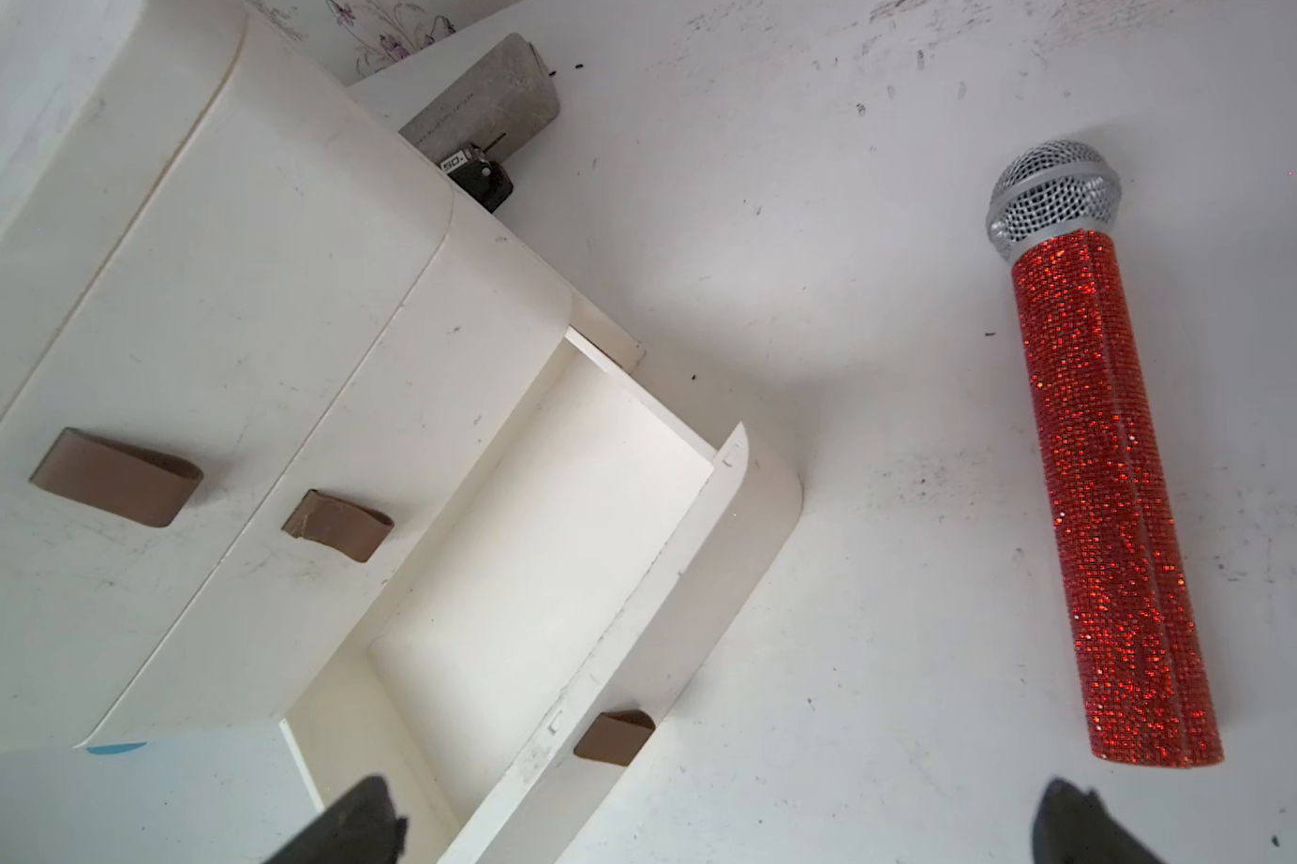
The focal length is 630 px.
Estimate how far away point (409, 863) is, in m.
0.293
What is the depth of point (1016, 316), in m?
0.296
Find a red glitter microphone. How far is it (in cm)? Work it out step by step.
Location: (1151, 721)
Endpoints: (1043, 144), (1155, 764)
Apparent span = sqrt((1155 - 1043)^2 + (764 - 144)^2) = 630 px
True span ≈ 22.3 cm
Distance = focal length * true span / apparent span = 630 * 22.3 / 630 = 22.3 cm
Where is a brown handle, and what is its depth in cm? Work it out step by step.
Location: (132, 482)
Endpoints: (105, 510), (127, 444)
Apparent span = sqrt((127 - 105)^2 + (510 - 444)^2) = 70 px
True span ≈ 2.2 cm
Distance = focal length * true span / apparent span = 630 * 2.2 / 70 = 19.8 cm
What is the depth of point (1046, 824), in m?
0.092
